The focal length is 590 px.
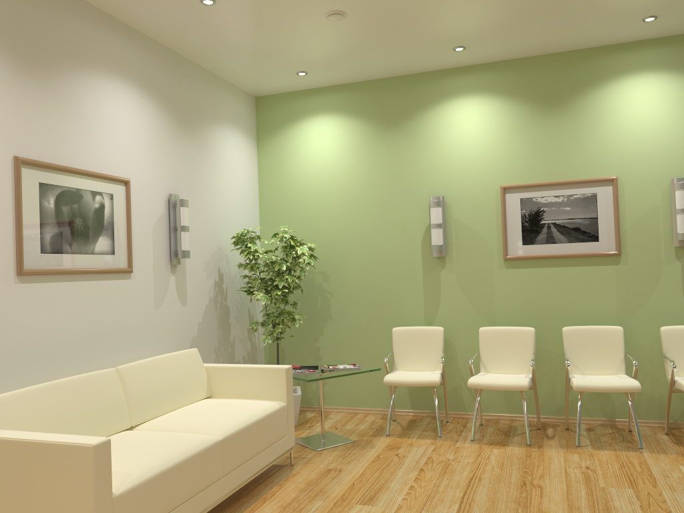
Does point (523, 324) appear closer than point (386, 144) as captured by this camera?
Yes

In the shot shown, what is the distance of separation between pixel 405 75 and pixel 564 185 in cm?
186

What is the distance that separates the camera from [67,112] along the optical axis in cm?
386

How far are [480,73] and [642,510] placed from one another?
12.8 ft

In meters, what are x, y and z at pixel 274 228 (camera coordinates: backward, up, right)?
(-6.31, 0.30, -0.72)

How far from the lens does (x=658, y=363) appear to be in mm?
5091

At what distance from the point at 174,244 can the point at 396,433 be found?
2.50m

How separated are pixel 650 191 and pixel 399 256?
2.30 meters

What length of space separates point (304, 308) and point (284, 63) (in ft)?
8.01

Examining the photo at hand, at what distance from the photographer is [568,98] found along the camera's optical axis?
5.35 metres

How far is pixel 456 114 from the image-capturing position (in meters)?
5.68

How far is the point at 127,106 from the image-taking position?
4416 mm

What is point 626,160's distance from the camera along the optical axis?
5189 mm

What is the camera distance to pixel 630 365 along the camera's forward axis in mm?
5162

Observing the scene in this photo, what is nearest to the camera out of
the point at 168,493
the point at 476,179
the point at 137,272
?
the point at 168,493

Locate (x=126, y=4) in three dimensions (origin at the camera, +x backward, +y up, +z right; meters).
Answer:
(-4.13, 1.76, -1.50)

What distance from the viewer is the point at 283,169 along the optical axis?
20.6 feet

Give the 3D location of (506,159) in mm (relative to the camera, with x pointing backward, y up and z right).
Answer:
(-5525, 900, 1536)

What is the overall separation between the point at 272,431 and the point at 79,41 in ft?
9.70

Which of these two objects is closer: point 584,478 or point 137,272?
point 584,478

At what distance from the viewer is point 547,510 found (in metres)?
3.45

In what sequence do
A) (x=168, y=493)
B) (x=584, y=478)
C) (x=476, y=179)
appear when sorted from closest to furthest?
(x=168, y=493), (x=584, y=478), (x=476, y=179)

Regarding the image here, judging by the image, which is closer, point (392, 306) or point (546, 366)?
point (546, 366)
